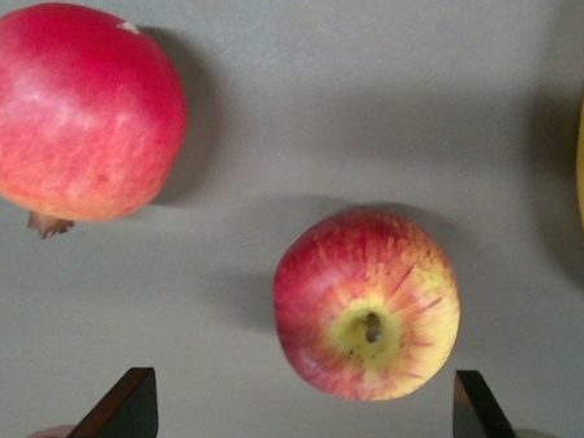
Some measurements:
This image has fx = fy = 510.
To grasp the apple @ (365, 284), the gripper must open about sixty-seven millimetres.
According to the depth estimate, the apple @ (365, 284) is one hundred seventy-six millimetres from the camera.
